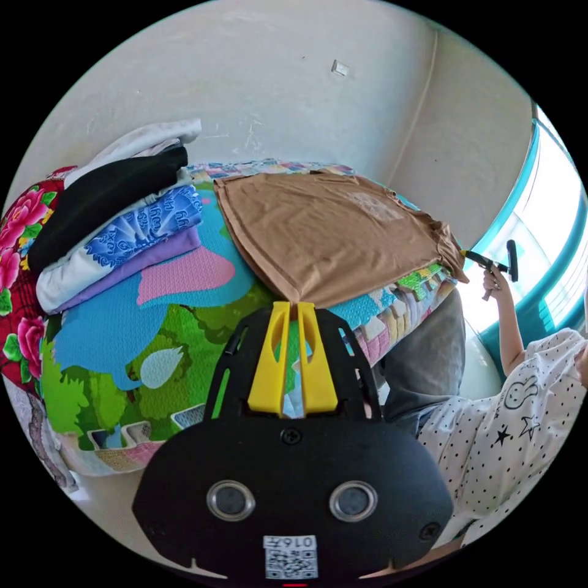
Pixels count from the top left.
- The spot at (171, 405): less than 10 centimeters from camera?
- No.
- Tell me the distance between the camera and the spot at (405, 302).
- Approx. 31.2 centimeters.
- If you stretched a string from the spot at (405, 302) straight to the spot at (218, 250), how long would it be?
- Approx. 37.9 centimeters.
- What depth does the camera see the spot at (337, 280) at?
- Approx. 27.8 centimeters.
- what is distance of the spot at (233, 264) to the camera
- Approx. 27.4 centimeters.
